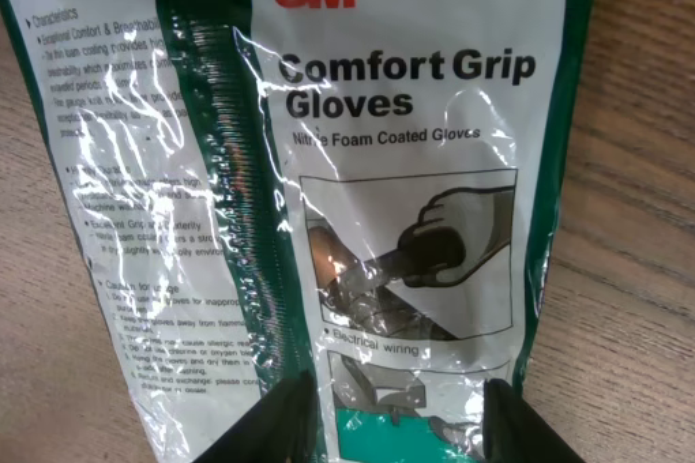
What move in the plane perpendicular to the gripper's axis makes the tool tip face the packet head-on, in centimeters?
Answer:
left: 1.8; up: 5.0
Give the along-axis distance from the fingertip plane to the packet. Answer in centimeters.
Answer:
2.3
